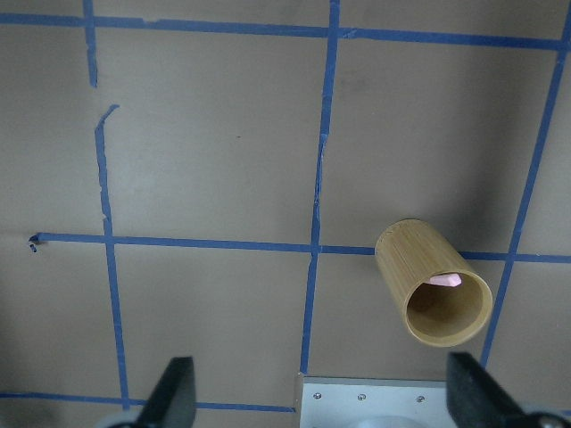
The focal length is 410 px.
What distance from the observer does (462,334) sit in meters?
0.389

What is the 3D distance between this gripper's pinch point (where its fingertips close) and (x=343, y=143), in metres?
0.326

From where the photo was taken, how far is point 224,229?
48.8 cm

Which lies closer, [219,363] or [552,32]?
[552,32]

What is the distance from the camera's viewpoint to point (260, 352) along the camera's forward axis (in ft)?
1.790

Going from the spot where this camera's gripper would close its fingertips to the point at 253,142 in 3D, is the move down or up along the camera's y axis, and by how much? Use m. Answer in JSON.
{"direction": "up", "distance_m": 0.136}

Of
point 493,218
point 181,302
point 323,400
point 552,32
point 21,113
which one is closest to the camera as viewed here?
point 552,32

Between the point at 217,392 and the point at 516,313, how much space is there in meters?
0.406

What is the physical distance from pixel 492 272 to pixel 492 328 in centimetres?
8.3

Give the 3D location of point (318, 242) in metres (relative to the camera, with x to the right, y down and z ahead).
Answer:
(0.036, 0.034, 0.493)

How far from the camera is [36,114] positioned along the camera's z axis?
0.444m

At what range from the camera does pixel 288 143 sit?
45.3 cm

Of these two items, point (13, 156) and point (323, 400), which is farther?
point (323, 400)

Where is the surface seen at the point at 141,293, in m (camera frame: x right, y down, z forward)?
(-0.182, 0.099, 0.517)

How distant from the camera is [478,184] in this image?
1.535ft

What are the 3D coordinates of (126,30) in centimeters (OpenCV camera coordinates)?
(-16.2, -18.4, 41.6)

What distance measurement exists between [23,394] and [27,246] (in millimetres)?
232

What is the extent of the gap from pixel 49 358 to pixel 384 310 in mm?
446

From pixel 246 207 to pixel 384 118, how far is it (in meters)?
0.181

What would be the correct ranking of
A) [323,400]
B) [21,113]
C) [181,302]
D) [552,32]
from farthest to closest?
[323,400], [181,302], [21,113], [552,32]

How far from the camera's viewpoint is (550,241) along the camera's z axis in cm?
49.2

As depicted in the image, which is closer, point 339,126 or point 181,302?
point 339,126

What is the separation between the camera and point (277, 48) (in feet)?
1.383

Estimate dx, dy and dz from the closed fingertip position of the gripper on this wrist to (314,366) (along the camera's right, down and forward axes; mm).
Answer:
(24, 146, 393)

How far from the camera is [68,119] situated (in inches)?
17.53

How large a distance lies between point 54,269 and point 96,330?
0.095m

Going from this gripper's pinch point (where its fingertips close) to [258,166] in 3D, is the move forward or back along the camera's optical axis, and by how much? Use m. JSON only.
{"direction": "forward", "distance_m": 0.302}
